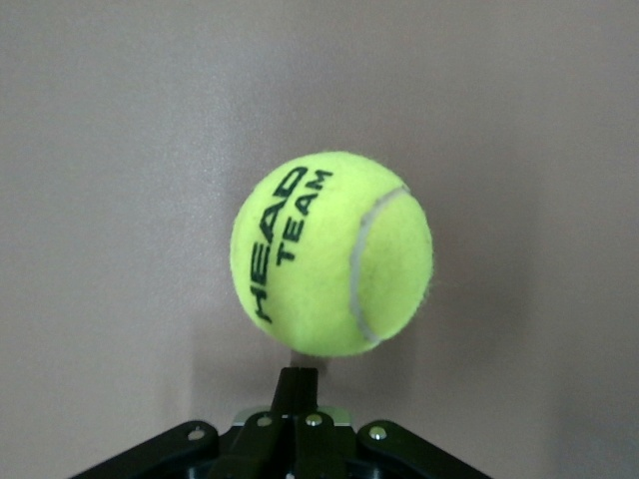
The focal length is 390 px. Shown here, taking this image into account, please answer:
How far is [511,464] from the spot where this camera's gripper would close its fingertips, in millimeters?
98

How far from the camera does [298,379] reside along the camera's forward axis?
14.9 cm

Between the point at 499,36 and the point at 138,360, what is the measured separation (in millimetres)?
197

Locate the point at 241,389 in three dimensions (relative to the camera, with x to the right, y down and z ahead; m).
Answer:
(-0.034, 0.060, 0.159)

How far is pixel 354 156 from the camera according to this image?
0.394 ft

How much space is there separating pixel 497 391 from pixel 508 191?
0.085m

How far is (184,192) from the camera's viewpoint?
153mm

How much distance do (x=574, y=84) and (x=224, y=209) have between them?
152 millimetres

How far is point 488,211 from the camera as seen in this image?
0.523 ft

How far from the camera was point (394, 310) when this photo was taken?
0.112 metres

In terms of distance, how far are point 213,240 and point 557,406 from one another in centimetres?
16.2

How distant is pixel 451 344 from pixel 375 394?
0.125 feet

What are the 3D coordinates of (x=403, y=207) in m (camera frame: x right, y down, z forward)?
(0.023, -0.011, 0.112)

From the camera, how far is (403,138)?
0.156 metres

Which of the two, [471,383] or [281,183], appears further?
[471,383]

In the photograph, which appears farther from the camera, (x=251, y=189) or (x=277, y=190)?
(x=251, y=189)

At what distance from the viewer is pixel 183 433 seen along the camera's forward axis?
109 millimetres

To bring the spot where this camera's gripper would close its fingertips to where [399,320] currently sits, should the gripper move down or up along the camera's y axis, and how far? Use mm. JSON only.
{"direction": "up", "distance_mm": 39}

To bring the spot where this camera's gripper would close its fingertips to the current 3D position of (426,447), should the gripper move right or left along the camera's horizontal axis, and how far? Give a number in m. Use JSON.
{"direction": "right", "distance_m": 0.038}

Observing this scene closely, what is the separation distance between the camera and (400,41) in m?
0.153

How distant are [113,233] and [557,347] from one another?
0.625 feet

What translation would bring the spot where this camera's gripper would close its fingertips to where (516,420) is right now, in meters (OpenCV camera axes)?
(0.094, 0.014, 0.001)

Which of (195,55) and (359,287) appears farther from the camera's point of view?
(195,55)

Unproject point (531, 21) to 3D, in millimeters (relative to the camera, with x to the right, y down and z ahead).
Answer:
(85, -90, 155)

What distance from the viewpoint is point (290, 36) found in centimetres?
15.1
